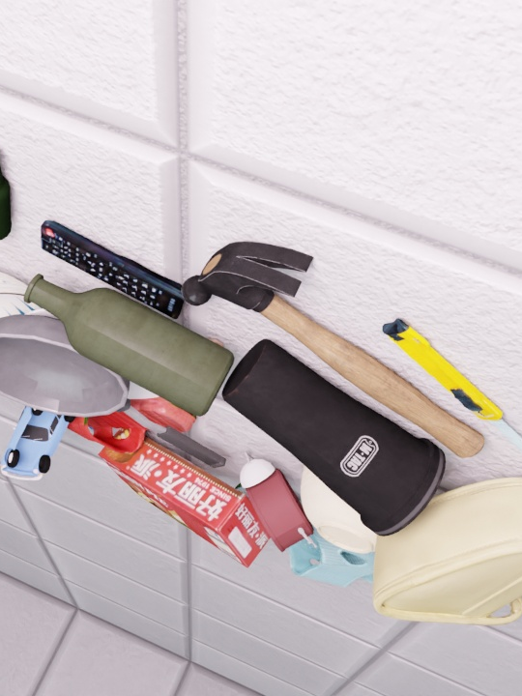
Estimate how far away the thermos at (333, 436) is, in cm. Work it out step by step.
Opposite edges: (249, 350), (425, 507)
Physical size parallel to the image plane: about 22.8 cm
Apparent size = sqrt((425 - 249)^2 + (507 - 350)^2) = 236 px
Focal length: about 890 px
Depth = focal length * physical size / apparent size = 890 * 22.8 / 236 = 86.0 cm
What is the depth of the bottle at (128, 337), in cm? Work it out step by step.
Opposite edges: (28, 284), (221, 387)
Physical size parallel to the image plane: about 21.1 cm
Apparent size = sqrt((221 - 28)^2 + (387 - 284)^2) = 219 px
Depth = focal length * physical size / apparent size = 890 * 21.1 / 219 = 85.7 cm
